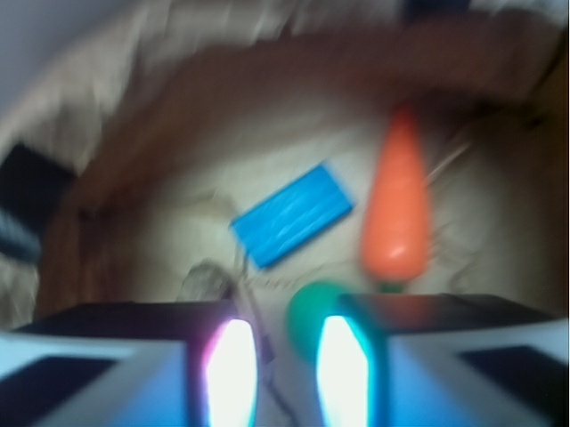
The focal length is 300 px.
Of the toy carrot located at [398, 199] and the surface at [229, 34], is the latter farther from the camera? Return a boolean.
false
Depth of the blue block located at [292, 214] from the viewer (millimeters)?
I'd say 154 mm.
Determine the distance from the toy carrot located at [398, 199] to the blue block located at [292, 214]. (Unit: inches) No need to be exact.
Around 2 in, point to point.
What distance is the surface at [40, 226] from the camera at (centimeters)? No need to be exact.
Around 9 cm.
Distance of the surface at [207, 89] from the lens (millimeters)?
Approximately 127 mm.
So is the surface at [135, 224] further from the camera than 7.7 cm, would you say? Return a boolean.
true
